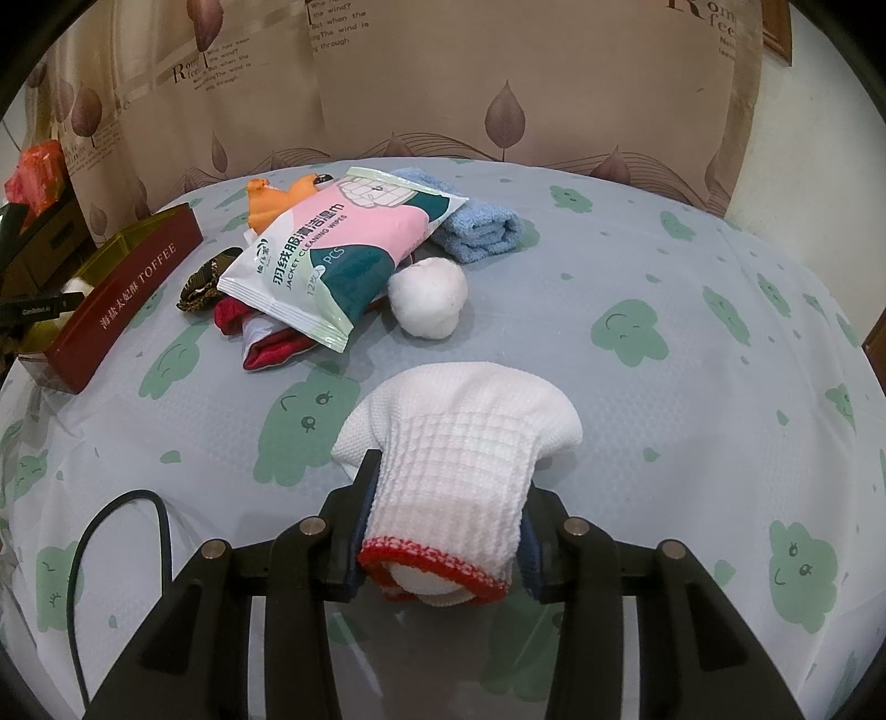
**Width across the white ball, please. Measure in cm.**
3.8 cm.

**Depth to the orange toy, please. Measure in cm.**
19.7 cm.

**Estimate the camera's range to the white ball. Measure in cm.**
15.2 cm.

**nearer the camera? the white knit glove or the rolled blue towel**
The white knit glove.

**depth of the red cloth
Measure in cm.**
15.8 cm.

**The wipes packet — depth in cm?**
14.8 cm.

